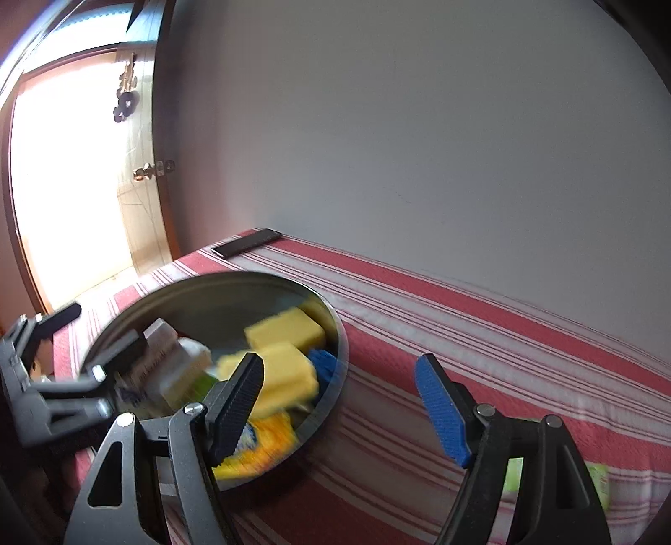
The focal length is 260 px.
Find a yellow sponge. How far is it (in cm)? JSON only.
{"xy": [292, 326], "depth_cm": 26.2}
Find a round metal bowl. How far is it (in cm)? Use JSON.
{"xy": [210, 309], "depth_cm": 29.6}
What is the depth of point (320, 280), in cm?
41.8
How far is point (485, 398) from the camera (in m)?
0.215
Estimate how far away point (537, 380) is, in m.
0.222
